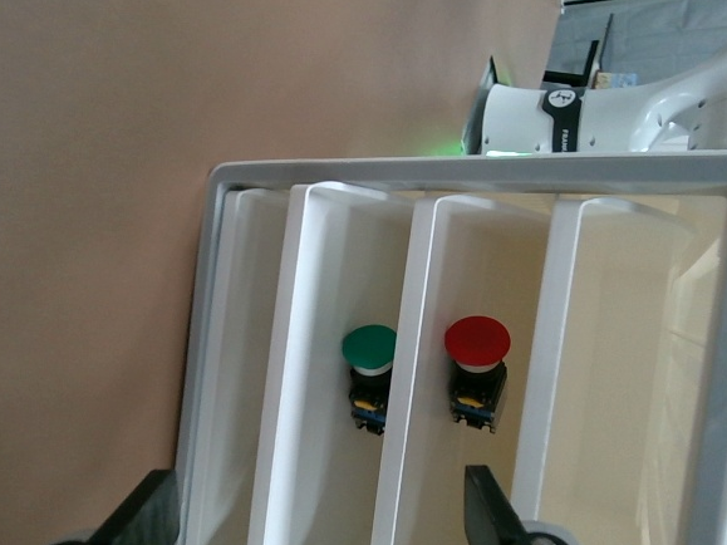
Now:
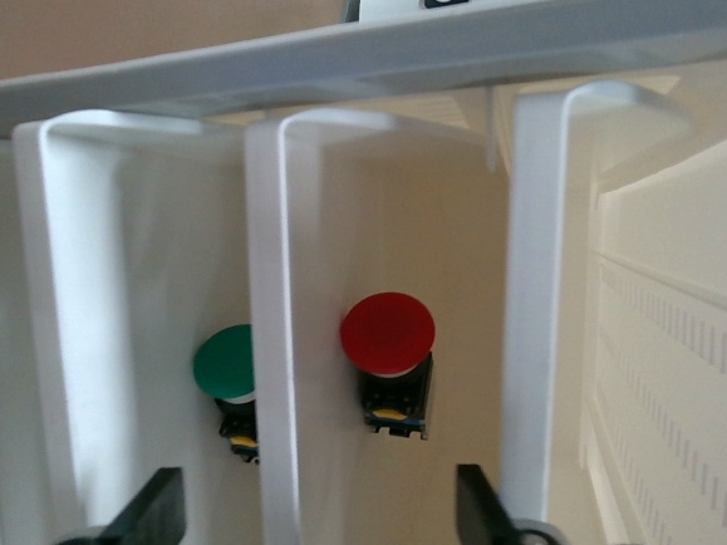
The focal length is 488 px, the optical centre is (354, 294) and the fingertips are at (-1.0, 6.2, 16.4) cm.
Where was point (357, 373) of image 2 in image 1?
[451, 370]
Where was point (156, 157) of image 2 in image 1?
[351, 209]
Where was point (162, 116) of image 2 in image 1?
[368, 188]
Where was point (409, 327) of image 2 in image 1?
[492, 340]
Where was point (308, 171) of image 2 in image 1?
[443, 229]
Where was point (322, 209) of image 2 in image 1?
[446, 253]
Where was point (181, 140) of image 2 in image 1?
[372, 202]
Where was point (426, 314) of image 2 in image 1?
[505, 334]
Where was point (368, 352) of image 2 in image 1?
[462, 351]
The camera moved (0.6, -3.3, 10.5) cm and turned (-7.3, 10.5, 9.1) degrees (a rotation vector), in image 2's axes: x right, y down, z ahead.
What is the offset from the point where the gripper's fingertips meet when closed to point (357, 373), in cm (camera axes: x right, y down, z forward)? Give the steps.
In image 1: (451, 370)
Lens distortion: small
With the camera's turn undone = (451, 370) rotated by (7.3, -10.5, -9.1) degrees = (366, 298)
Parallax in y = 298 − 373 = -75 px
Pixels from centre = 298 − 294 = 4 px
Depth = (focal length × move down − pixels from centre × move ahead) ÷ parallax = (488 × (-3.3) − 4 × 10.5) ÷ (-75) = (-1610.4 − 42) ÷ (-75) = -1652.4 ÷ (-75) = 22.0 cm
Right of the camera = (x − centre x) × depth ÷ focal length = (357 − 354) × 22.0 ÷ 488 = 0.1 cm
Down from the camera = (y − centre y) × depth ÷ focal length = (373 − 294) × 22.0 ÷ 488 = 3.6 cm
From the fingertips = (right, down, depth) − fingertips = (0.1, 3.6, 22.0) − (-1.0, 6.2, 16.4) = (1.1, -2.6, 5.6) cm
Between the fingers? no
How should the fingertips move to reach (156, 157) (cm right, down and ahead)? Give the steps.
In image 1: (351, 209)
Lens distortion: small
With the camera's turn undone = (351, 209) rotated by (7.3, -10.5, -9.1) degrees = (240, 150)
Parallax in x = 240 − 156 = 84 px
Pixels from centre = 240 − 354 = -114 px
Depth = (focal length × move right − pixels from centre × move ahead) ÷ parallax = (488 × 0.6 − (-114) × 10.5) ÷ 84 = (292.8 − (-1197)) ÷ 84 = 1489.8 ÷ 84 = 17.7 cm
Right of the camera = (x − centre x) × depth ÷ focal length = (156 − 354) × 17.7 ÷ 488 = -7.2 cm
Down from the camera = (y − centre y) × depth ÷ focal length = (157 − 294) × 17.7 ÷ 488 = -5.0 cm
From the fingertips = (right, down, depth) − fingertips = (-7.2, -5.0, 17.7) − (-1.0, 6.2, 16.4) = (-6.2, -11.2, 1.3) cm
Between the fingers? no
